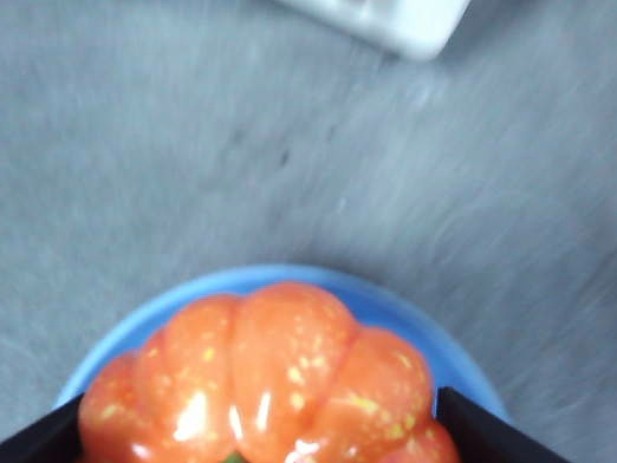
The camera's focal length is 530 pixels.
the steamer at column 385, row 23 left-right relation to gripper: Right.
the steamer at column 385, row 23 approach depth from the fingertips: 11.8 cm.
range to the pumpkin at column 267, row 402 from gripper tips: 3.8 cm.
